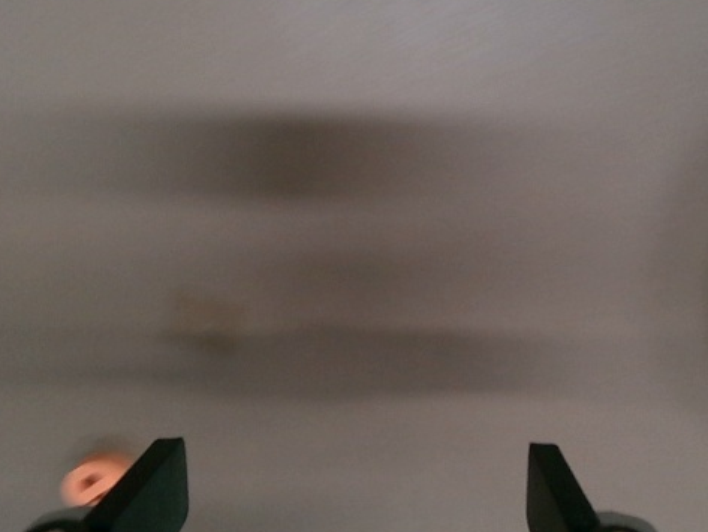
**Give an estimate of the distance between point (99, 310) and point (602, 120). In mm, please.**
Approximately 211 mm.

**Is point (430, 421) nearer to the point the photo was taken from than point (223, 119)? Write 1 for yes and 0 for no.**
0

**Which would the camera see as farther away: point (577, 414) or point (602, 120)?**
My answer is point (577, 414).

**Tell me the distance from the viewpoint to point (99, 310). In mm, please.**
I'd say 241 mm.

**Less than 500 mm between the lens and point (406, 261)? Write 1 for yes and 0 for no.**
1

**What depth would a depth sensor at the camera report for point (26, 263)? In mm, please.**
Around 236 mm.

